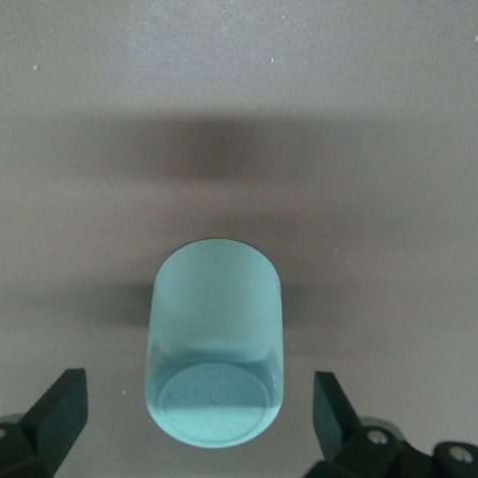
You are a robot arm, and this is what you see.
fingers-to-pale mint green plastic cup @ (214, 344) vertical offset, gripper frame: Up: 2.2 cm
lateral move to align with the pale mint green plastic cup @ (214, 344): Right: 0.5 cm
